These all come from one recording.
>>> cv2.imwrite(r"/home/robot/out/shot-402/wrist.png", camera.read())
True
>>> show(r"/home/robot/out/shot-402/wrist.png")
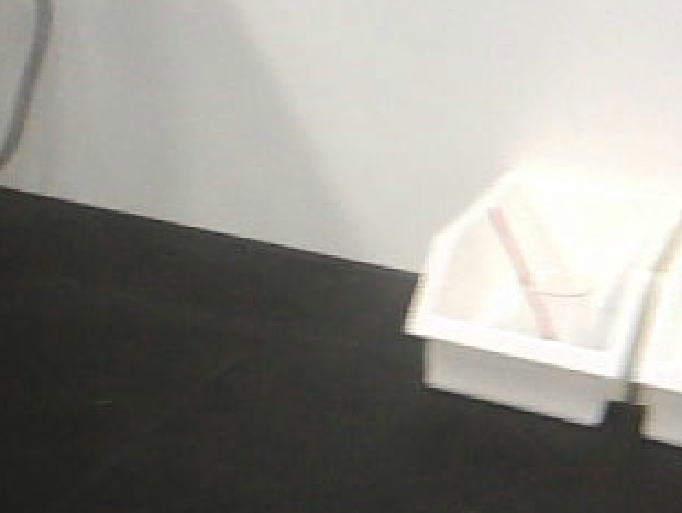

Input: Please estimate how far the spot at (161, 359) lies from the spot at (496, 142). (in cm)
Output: around 34 cm
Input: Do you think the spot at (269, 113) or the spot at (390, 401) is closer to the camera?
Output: the spot at (390, 401)
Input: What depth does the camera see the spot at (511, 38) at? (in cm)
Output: around 90 cm
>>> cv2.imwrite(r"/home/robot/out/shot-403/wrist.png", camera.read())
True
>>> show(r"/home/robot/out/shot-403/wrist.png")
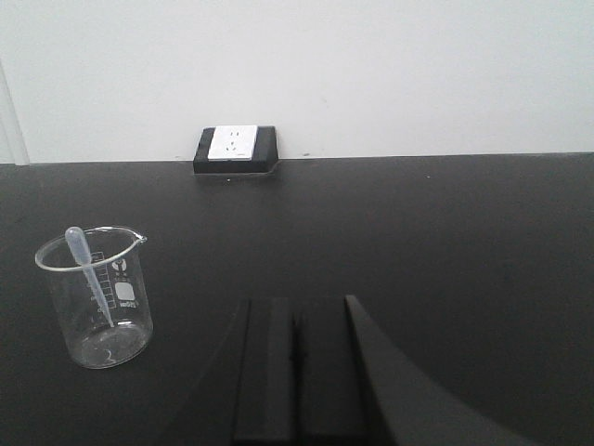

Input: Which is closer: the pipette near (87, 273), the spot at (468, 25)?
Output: the pipette near (87, 273)
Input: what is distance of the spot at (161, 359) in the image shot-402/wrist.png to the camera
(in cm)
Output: around 82 cm
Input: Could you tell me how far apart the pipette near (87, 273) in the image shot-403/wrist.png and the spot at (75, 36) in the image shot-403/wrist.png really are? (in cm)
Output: around 72 cm
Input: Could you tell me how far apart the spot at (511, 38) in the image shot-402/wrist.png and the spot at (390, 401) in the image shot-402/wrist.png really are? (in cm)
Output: around 32 cm
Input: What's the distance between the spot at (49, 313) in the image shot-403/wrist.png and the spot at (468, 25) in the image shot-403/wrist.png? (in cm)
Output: around 74 cm
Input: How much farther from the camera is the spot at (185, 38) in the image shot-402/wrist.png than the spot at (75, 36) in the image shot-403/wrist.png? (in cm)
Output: 14 cm
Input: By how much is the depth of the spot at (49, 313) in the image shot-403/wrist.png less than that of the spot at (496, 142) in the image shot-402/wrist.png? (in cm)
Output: 49 cm
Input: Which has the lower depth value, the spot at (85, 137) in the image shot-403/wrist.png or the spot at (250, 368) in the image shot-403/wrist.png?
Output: the spot at (250, 368) in the image shot-403/wrist.png
